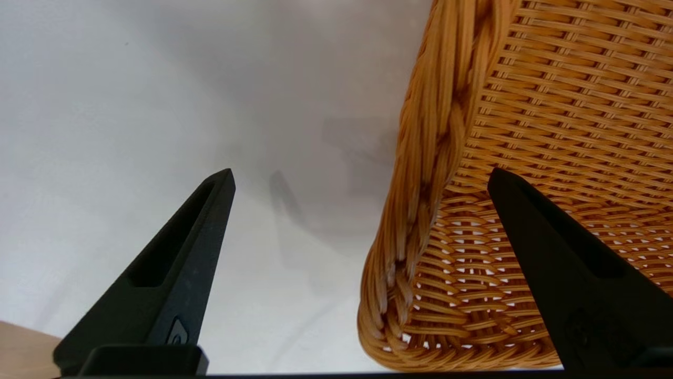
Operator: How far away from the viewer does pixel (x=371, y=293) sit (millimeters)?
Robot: around 108 millimeters
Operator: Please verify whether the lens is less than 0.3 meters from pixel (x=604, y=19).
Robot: yes
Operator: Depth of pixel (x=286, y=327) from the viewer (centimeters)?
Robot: around 24.2 centimeters
